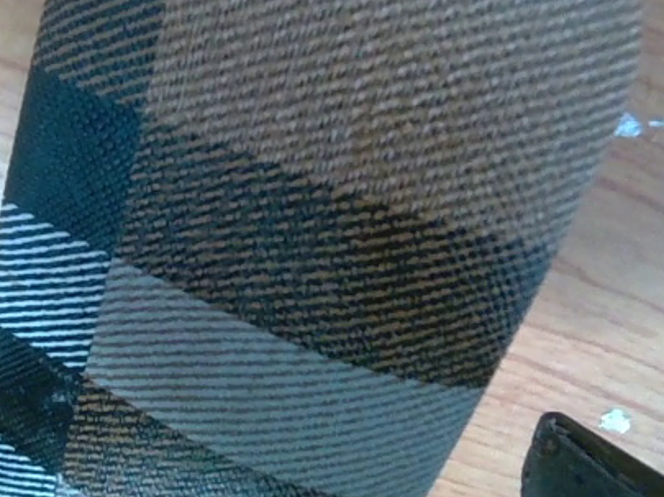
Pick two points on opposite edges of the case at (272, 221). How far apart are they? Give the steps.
Real size ≈ 6.1 cm
Endpoints: (10, 164), (542, 280)
Size in pixels = √((542 - 10)² + (280 - 164)²) = 544 px
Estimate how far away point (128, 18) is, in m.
0.063
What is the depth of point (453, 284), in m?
0.067
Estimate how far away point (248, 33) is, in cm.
6.2
